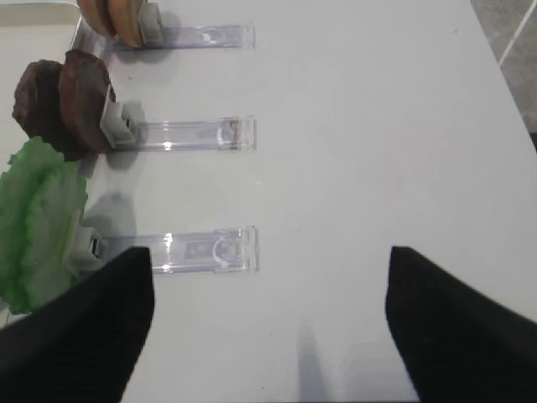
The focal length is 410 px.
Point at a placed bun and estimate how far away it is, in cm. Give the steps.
Position in the image: (97, 14)
Endpoints: (86, 21), (109, 15)
Size in the image = sqrt((109 - 86)^2 + (21 - 15)^2) = 24 px
Actual size: about 2.4 cm
Depth = focal length * actual size / size in the image = 410 * 2.4 / 24 = 41.0 cm
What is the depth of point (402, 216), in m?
0.363
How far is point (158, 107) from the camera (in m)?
0.435
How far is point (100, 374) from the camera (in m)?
0.088
